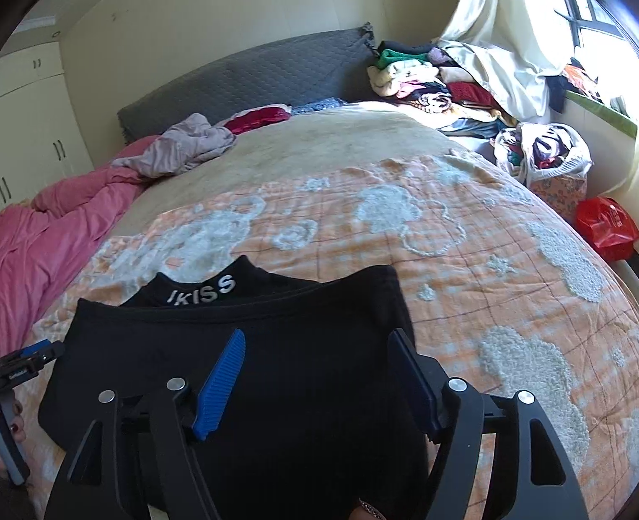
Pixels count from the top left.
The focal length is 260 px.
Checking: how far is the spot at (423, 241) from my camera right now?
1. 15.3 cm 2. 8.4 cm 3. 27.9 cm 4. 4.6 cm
3
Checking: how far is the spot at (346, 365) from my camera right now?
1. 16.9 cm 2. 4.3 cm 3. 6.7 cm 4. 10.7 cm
1
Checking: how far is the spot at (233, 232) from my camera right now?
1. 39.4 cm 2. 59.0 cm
1
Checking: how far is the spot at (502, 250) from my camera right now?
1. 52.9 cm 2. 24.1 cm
2
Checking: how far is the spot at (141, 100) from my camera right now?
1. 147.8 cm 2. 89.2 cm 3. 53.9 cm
1
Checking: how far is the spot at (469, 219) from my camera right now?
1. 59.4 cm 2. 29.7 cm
2
